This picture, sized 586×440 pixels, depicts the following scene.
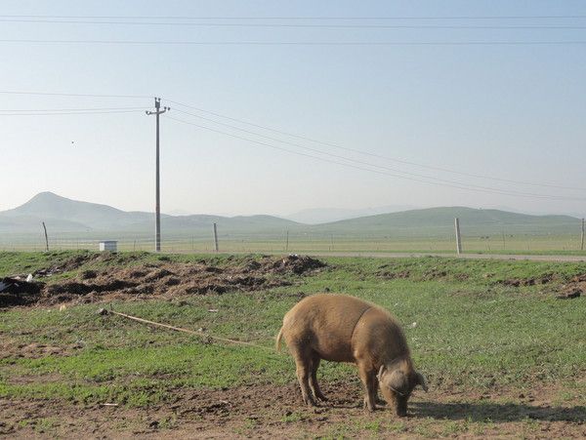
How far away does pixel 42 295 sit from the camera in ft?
77.2

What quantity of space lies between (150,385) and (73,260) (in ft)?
85.8

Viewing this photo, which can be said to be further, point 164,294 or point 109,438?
point 164,294

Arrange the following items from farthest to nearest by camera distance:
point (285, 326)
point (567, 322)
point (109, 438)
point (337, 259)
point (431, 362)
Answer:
point (337, 259) → point (567, 322) → point (431, 362) → point (285, 326) → point (109, 438)

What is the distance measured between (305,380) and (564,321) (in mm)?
8286

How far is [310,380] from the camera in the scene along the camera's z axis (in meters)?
10.2

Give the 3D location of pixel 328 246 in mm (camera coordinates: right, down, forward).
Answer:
(3291, 2434, 65500)

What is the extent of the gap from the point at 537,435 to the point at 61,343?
34.2 feet

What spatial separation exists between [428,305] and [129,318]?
25.3 feet

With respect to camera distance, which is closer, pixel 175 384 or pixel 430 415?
pixel 430 415

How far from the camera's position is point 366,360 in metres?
9.24

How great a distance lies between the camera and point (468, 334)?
14.9 meters

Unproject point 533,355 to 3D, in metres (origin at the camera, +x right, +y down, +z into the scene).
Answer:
(4.10, 2.31, 12.09)

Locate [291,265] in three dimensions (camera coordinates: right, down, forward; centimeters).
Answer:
(-6, 190, 2931)

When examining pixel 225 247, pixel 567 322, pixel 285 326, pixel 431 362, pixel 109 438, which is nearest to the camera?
pixel 109 438

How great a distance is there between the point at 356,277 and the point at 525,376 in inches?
657

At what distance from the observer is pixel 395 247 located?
60375 mm

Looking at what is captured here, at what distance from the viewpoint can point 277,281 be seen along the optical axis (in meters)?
25.2

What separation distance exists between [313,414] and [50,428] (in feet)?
11.1

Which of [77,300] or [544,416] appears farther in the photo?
[77,300]

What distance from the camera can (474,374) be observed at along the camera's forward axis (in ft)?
36.4

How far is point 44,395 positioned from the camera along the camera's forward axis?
10.7 metres

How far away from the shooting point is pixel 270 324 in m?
16.9
